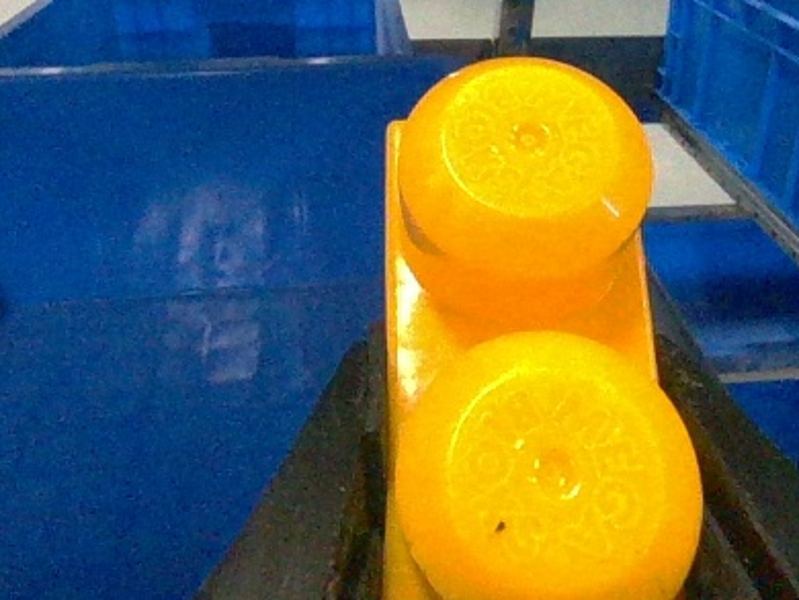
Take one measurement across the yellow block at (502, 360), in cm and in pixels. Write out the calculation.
Real span ≈ 2.5 cm
Edge pixels: (390, 360), (652, 360)
Apparent span = 652 − 390 = 262 px
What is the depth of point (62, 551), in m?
0.406
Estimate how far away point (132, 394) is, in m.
0.497
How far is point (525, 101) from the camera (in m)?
0.075
